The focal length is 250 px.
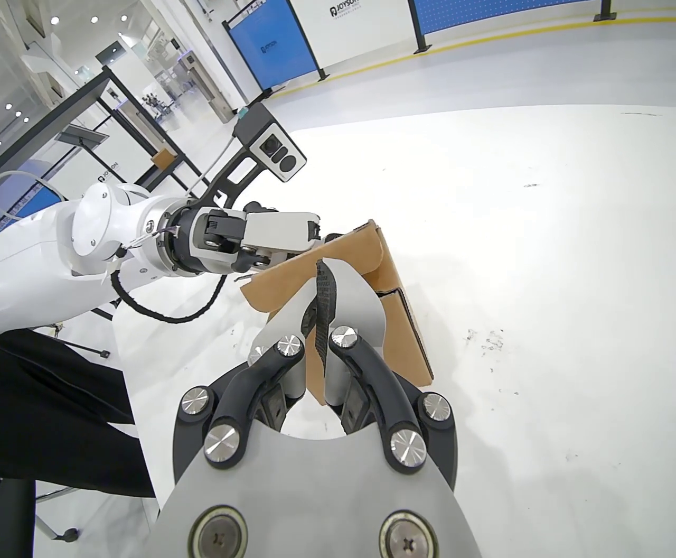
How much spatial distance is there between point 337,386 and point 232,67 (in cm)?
463.7

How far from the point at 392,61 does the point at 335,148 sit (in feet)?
9.55

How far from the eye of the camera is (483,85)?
61.27 inches

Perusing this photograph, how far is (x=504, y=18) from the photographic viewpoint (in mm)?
1932

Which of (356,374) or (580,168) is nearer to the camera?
(356,374)

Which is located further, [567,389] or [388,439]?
[567,389]

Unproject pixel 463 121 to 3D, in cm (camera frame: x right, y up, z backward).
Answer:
(19.1, 20.9, -33.2)

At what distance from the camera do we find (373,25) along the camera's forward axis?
242.1 cm

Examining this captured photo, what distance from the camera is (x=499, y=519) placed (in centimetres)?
12.3

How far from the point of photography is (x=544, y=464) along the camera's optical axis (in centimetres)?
12.7

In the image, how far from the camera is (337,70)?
3.10 m

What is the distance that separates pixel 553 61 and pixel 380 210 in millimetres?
2133

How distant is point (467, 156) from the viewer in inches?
11.52

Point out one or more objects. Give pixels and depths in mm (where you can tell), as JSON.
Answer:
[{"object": "bench", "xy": [528, 238], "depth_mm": 204}, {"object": "carton", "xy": [401, 317]}]

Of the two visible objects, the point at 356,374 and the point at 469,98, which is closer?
the point at 356,374

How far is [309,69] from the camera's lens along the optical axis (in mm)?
3116

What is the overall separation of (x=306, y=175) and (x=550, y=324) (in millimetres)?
402

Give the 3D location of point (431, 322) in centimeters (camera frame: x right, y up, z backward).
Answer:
(8.6, -4.1, -20.3)
